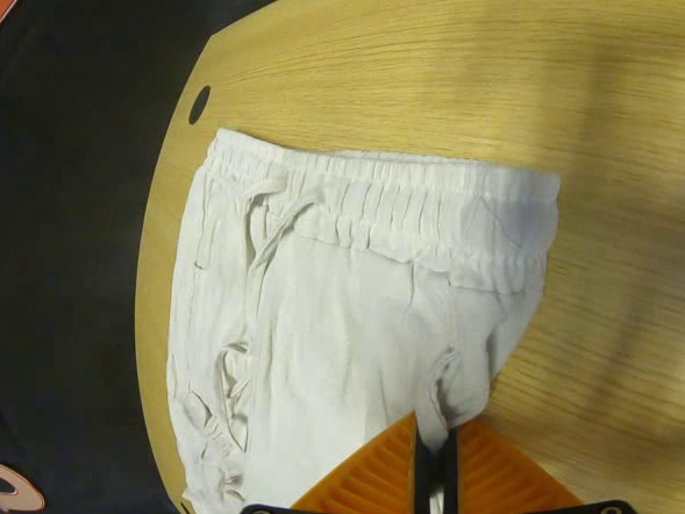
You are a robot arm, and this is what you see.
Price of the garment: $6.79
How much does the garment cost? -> $6.79
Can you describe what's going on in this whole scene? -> A white garment with a gathered waistband and a drawstring lies on a light wood-grain surface. Orange gripper fingers at the bottom of the view are pinching part of the fabric. Beyond the edge of the surface, the background is mostly black.
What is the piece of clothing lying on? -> It is lying on a light wooden tabletop.
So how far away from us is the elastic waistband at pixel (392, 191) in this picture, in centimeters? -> 15.8cm.
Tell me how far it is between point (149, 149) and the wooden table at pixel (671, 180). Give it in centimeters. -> 61.7cm.
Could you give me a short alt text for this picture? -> White drawstring garment held by orange gripper
